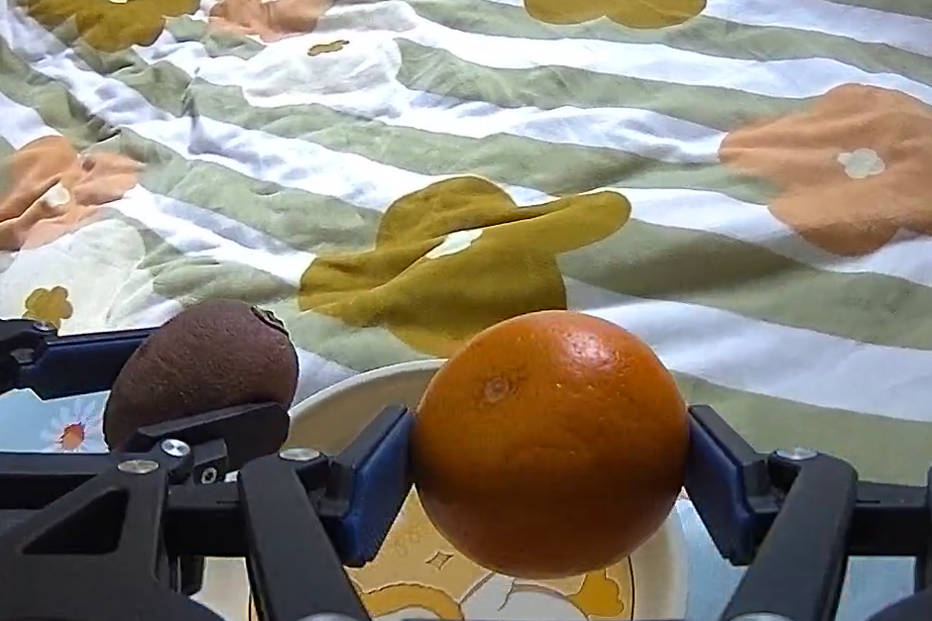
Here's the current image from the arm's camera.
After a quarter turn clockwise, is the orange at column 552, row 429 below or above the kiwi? below
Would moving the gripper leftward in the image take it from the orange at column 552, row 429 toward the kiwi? yes
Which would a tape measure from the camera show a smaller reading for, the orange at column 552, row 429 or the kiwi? the orange
